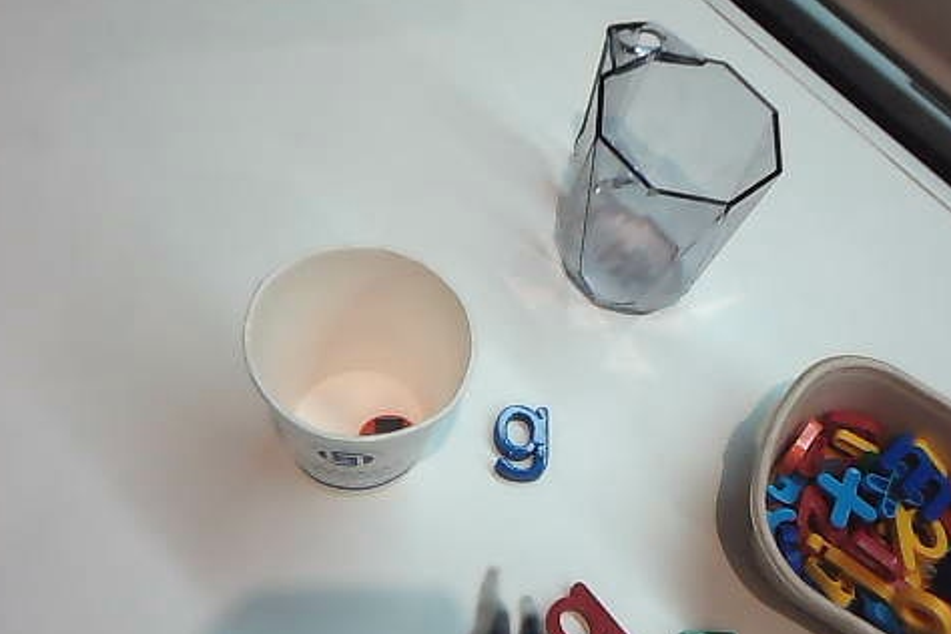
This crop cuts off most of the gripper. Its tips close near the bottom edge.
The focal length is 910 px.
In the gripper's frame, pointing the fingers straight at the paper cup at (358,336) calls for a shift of 3.5 in to the left and 4.9 in down.
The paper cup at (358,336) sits 10.7 in from the gripper's fingertips.
